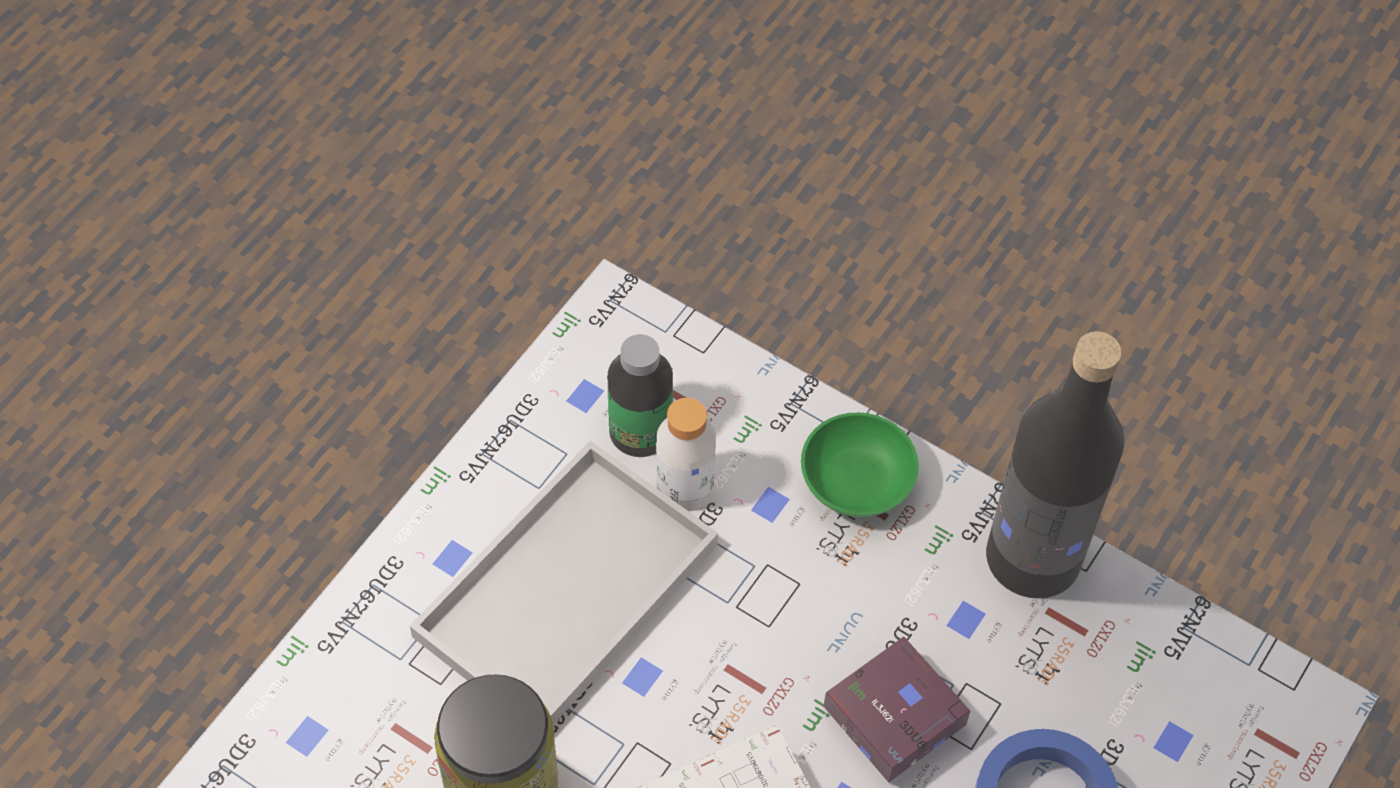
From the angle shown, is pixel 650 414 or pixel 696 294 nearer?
pixel 650 414

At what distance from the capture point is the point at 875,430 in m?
1.806

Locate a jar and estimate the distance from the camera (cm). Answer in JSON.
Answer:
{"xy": [495, 736], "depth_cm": 155.9}

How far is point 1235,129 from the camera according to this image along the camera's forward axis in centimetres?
300.6

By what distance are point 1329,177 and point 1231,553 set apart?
59.6 centimetres

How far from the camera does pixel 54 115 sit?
117.37 inches

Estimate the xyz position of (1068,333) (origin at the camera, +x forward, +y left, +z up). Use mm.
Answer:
(2830, -466, 76)

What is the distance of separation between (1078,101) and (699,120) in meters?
0.514

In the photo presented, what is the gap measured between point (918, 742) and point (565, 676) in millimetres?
272

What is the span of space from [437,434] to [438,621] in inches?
40.39

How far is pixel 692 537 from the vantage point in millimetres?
1767

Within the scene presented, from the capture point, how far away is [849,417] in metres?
1.800

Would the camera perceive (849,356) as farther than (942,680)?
Yes

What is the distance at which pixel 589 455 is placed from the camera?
1.794m

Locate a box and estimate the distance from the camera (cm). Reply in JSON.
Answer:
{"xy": [896, 709], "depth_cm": 166.6}

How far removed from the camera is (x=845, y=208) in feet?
9.598

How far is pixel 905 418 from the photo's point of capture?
9.055ft

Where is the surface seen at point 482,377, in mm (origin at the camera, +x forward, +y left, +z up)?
(2780, 270, 20)

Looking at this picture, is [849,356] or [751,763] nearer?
[751,763]
